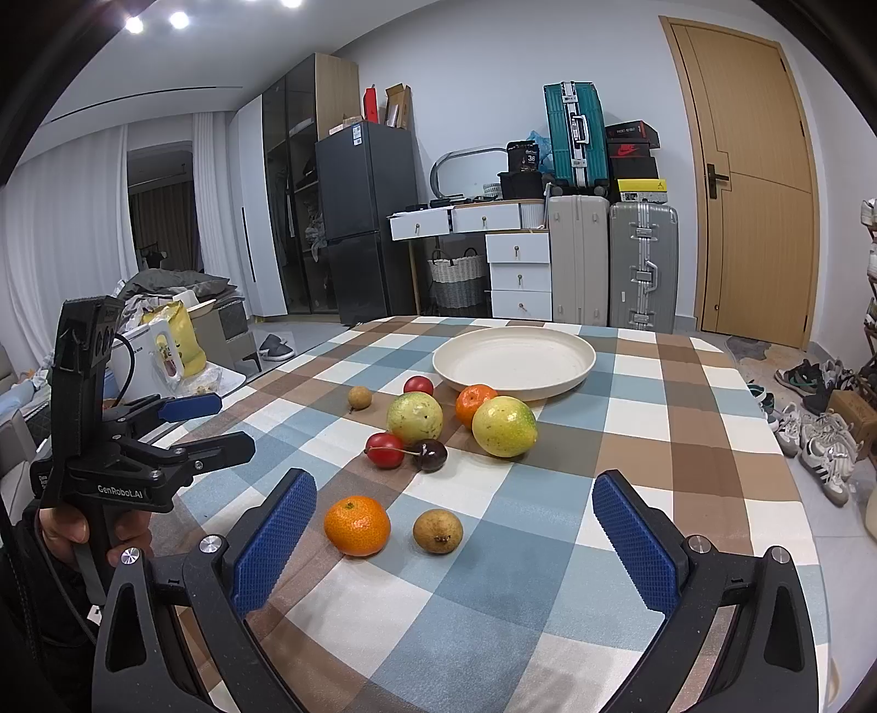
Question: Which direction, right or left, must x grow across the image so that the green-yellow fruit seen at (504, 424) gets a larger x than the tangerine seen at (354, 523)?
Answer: right

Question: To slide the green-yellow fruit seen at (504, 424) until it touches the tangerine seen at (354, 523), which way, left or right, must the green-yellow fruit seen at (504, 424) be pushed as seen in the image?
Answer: left

